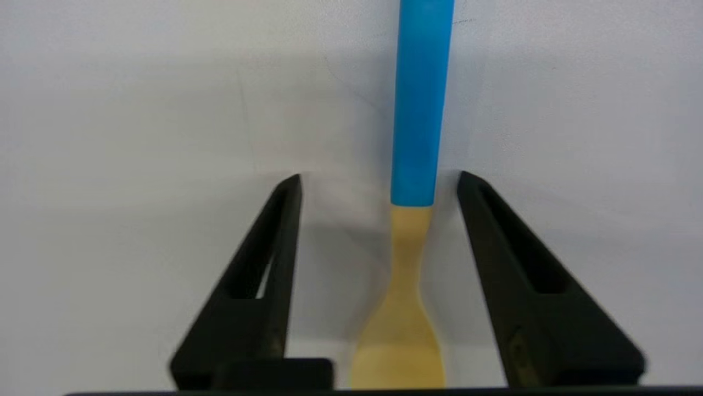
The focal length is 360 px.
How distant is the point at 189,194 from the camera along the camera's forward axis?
0.138m

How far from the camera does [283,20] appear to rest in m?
0.114

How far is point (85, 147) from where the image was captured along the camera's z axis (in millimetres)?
134

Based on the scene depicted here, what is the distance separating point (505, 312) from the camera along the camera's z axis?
0.094 meters

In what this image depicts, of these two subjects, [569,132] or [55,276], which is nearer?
[569,132]

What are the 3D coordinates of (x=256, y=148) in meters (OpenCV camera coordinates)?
(-0.037, -0.020, 0.129)

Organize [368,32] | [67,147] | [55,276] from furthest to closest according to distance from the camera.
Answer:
[55,276] → [67,147] → [368,32]

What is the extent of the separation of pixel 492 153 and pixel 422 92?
38mm

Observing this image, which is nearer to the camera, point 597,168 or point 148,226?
point 597,168

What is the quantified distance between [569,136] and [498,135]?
0.078 feet

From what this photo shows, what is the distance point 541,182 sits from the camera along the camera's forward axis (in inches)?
4.95

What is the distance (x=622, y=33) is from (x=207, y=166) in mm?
146

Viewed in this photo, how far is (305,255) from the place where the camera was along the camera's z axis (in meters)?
0.143

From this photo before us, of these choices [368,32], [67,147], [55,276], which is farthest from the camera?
[55,276]

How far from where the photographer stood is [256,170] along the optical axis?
132 millimetres

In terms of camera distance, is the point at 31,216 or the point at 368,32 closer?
the point at 368,32

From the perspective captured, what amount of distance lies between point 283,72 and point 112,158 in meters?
0.076

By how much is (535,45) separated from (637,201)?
0.067 m

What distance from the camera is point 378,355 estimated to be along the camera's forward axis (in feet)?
0.485

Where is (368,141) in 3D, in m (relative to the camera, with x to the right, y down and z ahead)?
(0.004, -0.022, 0.125)

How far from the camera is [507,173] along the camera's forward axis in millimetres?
126

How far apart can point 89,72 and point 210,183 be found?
0.184 feet

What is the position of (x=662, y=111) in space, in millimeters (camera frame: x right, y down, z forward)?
(100, -30, 115)
